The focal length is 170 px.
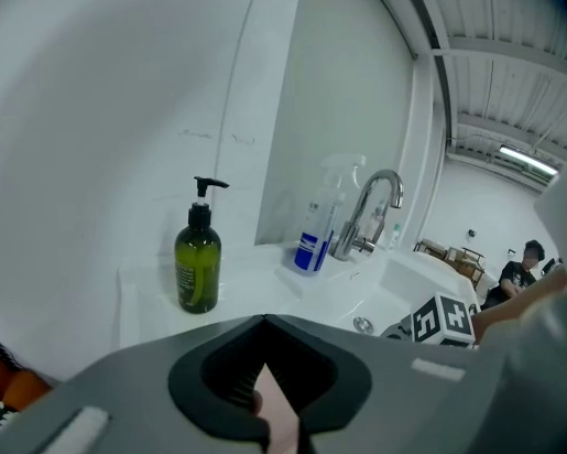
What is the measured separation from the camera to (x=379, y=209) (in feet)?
1.850

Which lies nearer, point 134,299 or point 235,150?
point 134,299

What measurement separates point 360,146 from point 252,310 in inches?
36.64

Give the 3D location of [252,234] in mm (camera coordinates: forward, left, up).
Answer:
(322, 61, -14)

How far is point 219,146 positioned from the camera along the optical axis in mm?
227

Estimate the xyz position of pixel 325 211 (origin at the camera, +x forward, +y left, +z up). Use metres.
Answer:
(0.298, -0.076, 0.029)

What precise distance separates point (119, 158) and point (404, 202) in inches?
74.54

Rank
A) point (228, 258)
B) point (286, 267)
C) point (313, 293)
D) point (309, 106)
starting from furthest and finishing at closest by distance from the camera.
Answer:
point (309, 106) > point (286, 267) > point (313, 293) > point (228, 258)

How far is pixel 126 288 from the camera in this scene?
6.40 inches

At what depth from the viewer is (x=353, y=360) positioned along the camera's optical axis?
0.050 metres

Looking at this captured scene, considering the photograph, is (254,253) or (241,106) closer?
(241,106)

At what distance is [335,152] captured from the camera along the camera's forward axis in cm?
68.9

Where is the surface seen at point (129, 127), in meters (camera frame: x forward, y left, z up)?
(0.141, 0.190, 0.132)

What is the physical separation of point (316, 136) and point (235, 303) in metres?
0.610

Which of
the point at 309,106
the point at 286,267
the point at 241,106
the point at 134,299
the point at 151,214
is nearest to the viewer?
the point at 134,299

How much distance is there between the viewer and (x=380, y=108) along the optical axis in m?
0.848

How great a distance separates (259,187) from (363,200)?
0.279 meters

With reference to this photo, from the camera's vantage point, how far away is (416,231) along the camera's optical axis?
216.0cm

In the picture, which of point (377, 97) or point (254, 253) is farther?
point (377, 97)

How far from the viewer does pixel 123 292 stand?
0.156 meters

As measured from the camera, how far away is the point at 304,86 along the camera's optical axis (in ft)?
1.541

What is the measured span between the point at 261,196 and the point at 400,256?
0.698m

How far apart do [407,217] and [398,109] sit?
0.962 metres
